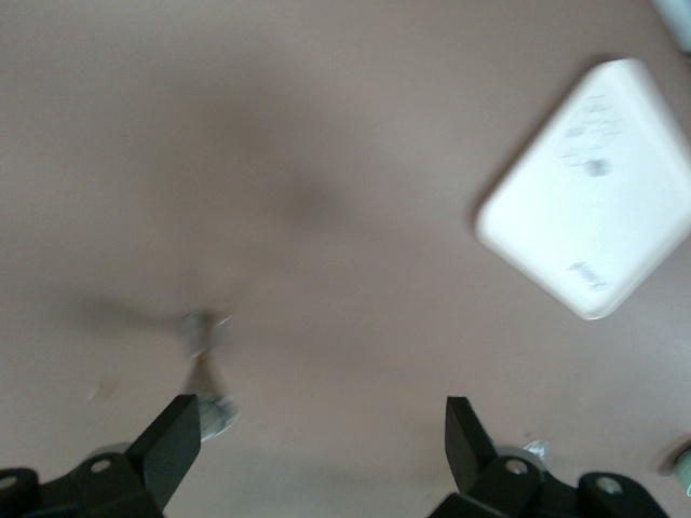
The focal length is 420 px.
### How far off is the small metal jigger at [202, 343] from the hand's fingertips?
Roughly 29.7 cm.

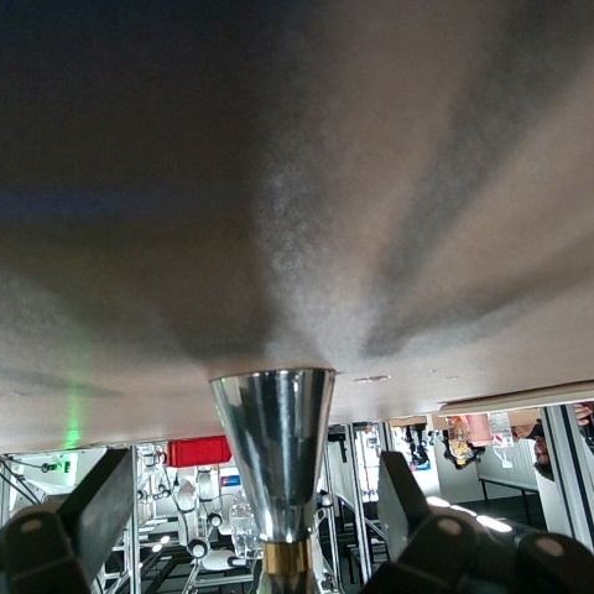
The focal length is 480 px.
### How far off is the cup at [274, 434] from the hand's fingertips?
Roughly 3.5 cm.

